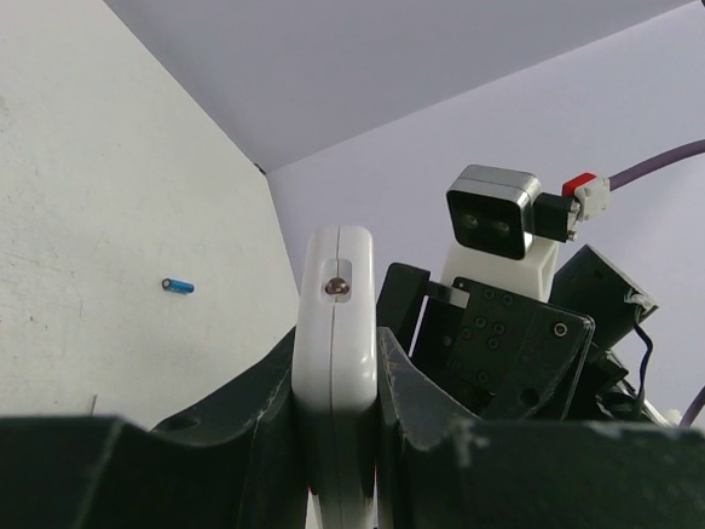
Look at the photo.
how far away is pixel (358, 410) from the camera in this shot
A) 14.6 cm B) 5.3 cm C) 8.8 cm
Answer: C
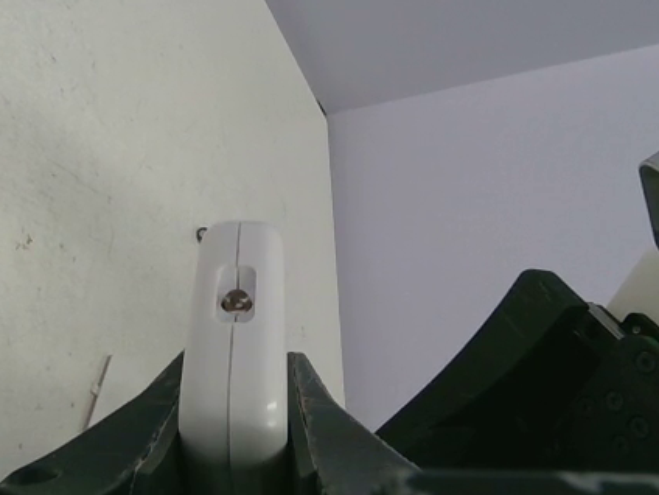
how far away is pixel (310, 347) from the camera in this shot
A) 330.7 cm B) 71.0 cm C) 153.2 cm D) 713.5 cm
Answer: B
